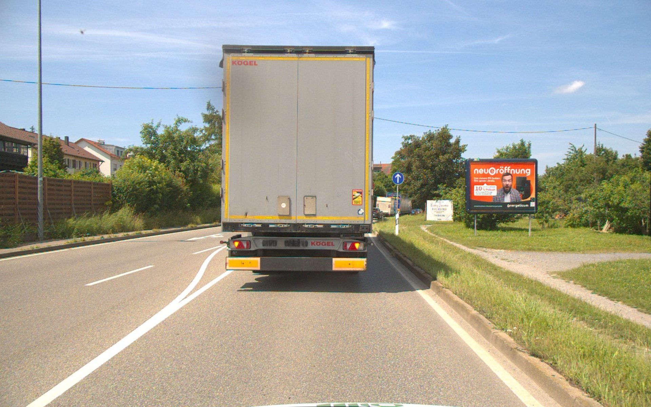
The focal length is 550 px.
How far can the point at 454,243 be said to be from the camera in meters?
24.4

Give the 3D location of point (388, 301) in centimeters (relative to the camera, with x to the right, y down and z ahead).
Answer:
(89, 149, 849)

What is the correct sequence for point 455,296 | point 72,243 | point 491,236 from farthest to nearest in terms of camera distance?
point 491,236, point 72,243, point 455,296

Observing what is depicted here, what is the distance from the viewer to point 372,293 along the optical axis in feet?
29.9

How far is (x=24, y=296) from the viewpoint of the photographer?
8.59 meters

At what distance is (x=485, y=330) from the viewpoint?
6.49 metres

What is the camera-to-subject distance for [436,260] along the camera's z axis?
40.9 feet

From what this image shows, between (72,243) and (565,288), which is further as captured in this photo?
(72,243)

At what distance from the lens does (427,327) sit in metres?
6.77

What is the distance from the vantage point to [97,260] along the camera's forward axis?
1371 centimetres

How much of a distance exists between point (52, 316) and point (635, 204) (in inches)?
1184

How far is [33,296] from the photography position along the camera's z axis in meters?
8.61

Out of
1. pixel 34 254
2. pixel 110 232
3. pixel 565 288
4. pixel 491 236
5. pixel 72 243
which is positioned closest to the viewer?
pixel 565 288

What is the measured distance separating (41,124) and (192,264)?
869cm

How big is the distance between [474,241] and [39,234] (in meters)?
18.4

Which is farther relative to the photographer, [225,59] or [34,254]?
[34,254]

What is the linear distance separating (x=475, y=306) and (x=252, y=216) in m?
3.84

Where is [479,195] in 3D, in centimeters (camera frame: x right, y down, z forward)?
(809, -25, 2977)

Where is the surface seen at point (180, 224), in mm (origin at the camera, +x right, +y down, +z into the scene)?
(-8228, 1238, 29928)

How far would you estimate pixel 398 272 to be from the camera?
12.1 m

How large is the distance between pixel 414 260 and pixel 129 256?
24.7ft

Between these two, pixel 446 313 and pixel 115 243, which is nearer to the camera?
pixel 446 313

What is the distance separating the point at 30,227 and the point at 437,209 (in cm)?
3661
